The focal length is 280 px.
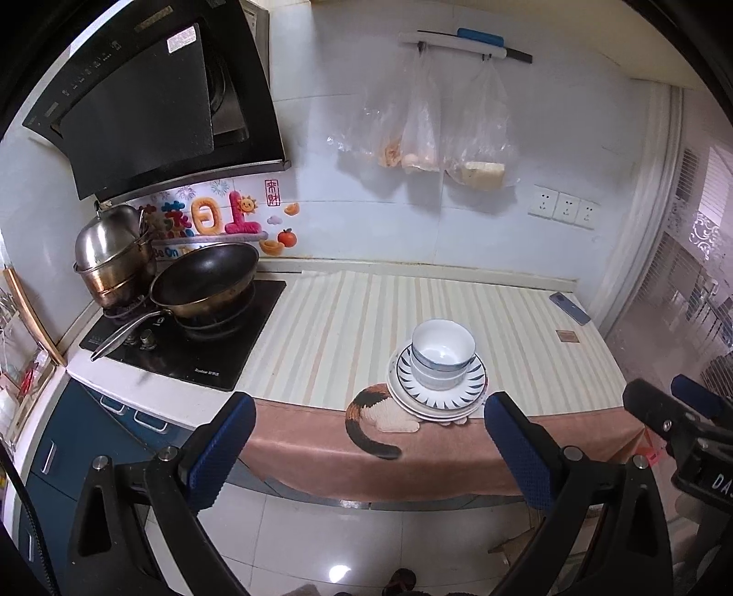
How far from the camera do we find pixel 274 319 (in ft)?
2.25

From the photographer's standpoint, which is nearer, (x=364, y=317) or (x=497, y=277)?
(x=364, y=317)

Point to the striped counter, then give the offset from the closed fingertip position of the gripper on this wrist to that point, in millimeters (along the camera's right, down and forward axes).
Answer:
(348, 330), offset (-46, 11, 532)

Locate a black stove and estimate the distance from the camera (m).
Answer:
(183, 339), 0.611 m

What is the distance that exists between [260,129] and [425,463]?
75.1 cm

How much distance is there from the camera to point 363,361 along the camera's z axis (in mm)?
592

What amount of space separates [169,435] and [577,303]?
127.3 cm

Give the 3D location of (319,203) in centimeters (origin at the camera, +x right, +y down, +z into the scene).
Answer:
(-13.4, -29.5, 72.3)

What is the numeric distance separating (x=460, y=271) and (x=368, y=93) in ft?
1.85

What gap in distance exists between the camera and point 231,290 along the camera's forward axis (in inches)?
21.75

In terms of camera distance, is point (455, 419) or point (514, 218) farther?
point (514, 218)

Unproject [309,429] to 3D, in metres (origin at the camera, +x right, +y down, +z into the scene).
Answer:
(-0.106, 0.211, 0.463)

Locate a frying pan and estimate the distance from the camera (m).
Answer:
[206, 280], 0.689 m

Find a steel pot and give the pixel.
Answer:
(112, 257)

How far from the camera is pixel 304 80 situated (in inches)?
19.47

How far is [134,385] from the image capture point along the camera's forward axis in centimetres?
49.1

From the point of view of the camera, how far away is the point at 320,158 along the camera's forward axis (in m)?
0.64

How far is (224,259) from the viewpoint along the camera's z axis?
69.9 cm

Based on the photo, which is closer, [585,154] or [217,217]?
[585,154]

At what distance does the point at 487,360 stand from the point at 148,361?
0.83 metres

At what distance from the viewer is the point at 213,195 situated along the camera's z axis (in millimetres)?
710
